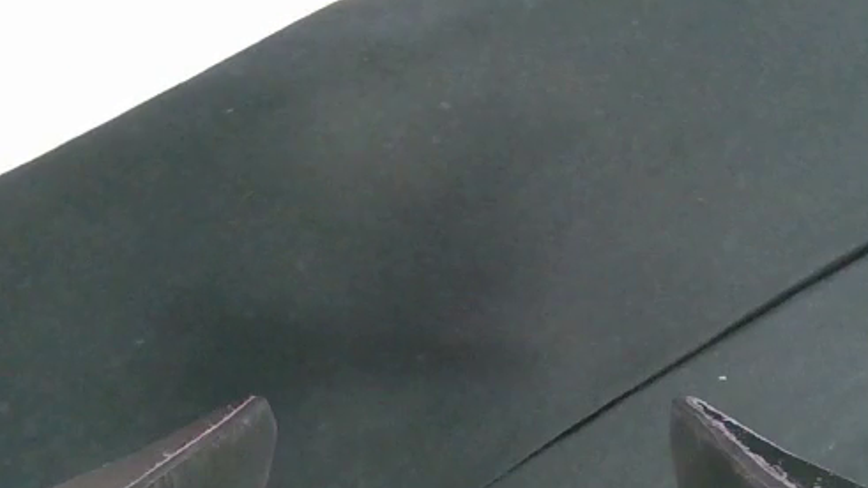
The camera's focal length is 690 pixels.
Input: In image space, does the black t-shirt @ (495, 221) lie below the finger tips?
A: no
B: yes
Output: A
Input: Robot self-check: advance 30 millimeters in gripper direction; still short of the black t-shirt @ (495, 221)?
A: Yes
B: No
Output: A
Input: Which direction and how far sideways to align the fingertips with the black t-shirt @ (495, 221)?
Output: 6 millimeters to the right
